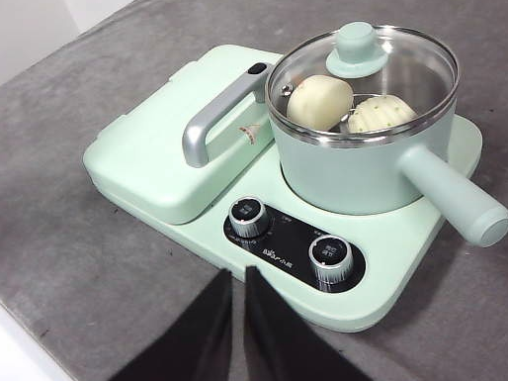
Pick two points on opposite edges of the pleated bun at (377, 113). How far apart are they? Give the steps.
Actual size: about 5.2 cm
Edges: (347, 122), (407, 105)
Size in pixels = sqrt((407 - 347)^2 + (122 - 105)^2) = 62 px
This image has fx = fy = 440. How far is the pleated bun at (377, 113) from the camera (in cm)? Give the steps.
Distance = focal length * actual size / size in pixels = 440 * 5.2 / 62 = 36.9 cm
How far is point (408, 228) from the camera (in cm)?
36.6
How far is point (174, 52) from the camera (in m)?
0.803
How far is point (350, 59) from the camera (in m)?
0.349
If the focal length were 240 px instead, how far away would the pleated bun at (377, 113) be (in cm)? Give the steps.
Distance = focal length * actual size / size in pixels = 240 * 5.2 / 62 = 20.1 cm
